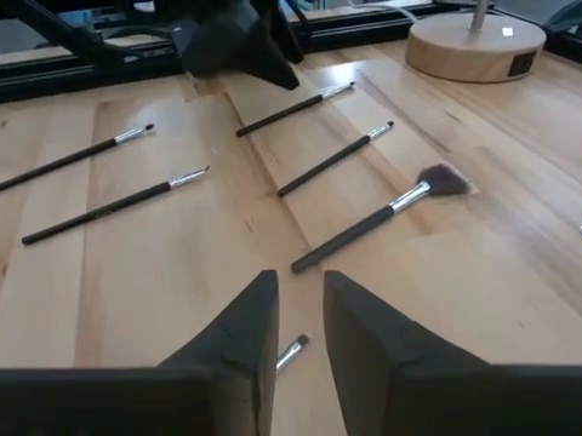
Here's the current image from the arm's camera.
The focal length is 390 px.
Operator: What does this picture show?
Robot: Several dark-handled brushes lie spread out on a wooden surface, with dark gripper fingers in the foreground and dark equipment at the back.
Operator: distance from camera to the fan-tipped brush seen at (378, 218)? Tell me briefly.
Robot: About 259 mm.
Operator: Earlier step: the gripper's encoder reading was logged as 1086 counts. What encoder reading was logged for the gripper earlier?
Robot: The logged encoder reading was 1086 counts.
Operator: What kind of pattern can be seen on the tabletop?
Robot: Wood grain in planks
